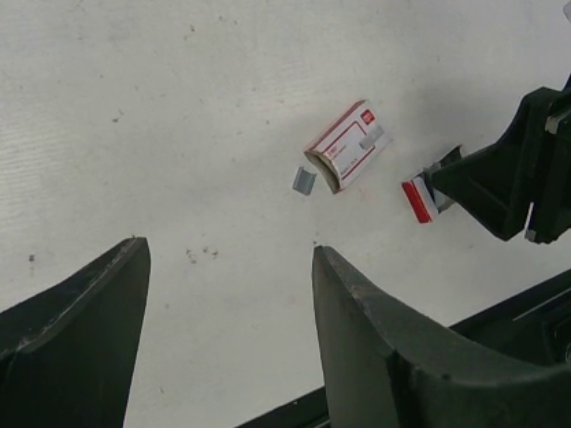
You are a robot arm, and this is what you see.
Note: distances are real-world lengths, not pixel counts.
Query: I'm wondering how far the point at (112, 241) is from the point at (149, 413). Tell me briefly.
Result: ~10.8 cm
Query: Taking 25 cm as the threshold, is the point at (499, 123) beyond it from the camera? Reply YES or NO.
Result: YES.
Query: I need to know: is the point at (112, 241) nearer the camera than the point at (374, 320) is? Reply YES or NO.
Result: NO.
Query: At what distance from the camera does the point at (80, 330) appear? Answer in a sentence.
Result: It's about 9.2 cm away.
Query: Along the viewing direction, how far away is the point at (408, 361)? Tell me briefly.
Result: Maybe 7.3 cm.
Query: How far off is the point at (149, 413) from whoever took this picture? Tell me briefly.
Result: Somewhere near 32.9 cm.
